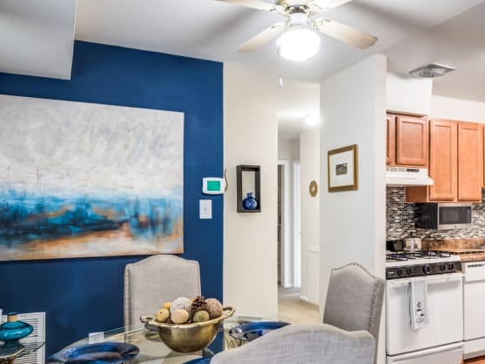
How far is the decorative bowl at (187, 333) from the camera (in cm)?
184.9
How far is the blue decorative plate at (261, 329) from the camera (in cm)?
217.8
